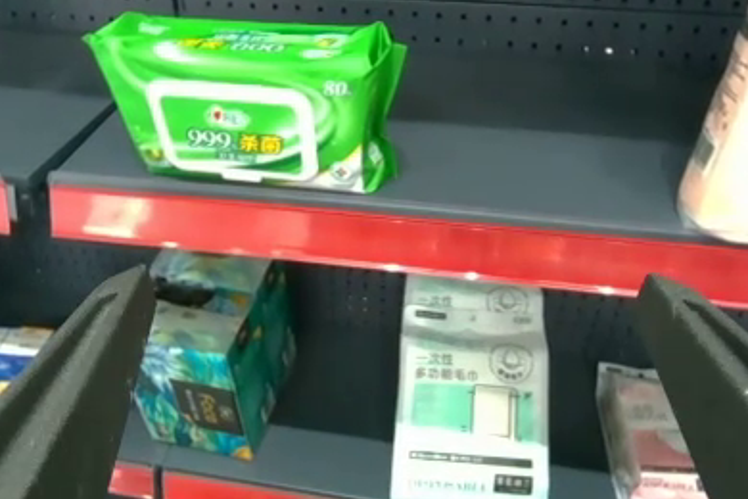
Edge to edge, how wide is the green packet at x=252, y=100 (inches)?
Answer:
approximately 4.1 inches
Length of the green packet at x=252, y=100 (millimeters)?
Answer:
approximately 179 millimeters
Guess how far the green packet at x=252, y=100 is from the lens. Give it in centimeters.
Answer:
approximately 39.1 centimeters
